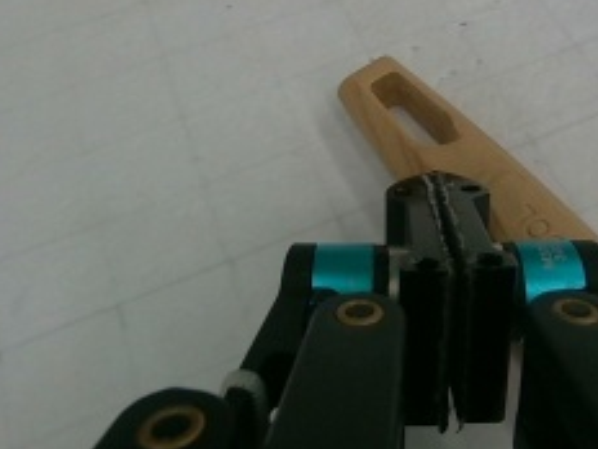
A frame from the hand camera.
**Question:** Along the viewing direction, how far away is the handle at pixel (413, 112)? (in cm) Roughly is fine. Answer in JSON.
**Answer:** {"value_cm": 12}

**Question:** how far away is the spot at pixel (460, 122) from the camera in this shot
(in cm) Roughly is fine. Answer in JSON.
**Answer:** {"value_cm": 10}

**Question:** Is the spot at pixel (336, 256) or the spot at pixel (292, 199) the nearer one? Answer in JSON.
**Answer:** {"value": "spot at pixel (336, 256)"}

